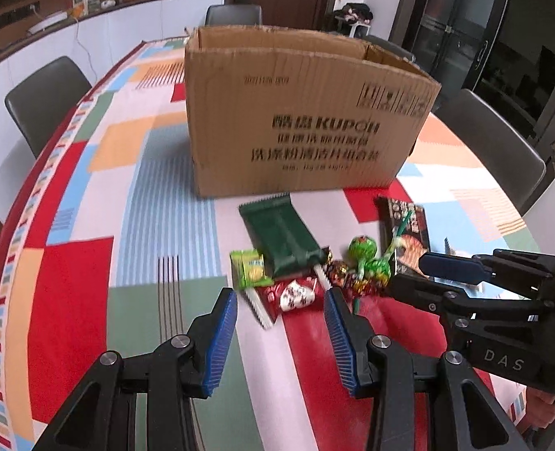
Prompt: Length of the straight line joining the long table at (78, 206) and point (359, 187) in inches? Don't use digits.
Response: Thirteen inches

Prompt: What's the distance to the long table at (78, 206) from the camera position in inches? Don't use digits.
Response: Nine inches

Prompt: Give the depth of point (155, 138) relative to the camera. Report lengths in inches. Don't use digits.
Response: Twelve inches

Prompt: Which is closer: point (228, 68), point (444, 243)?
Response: Point (228, 68)

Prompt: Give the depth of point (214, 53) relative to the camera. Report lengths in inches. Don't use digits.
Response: Five inches

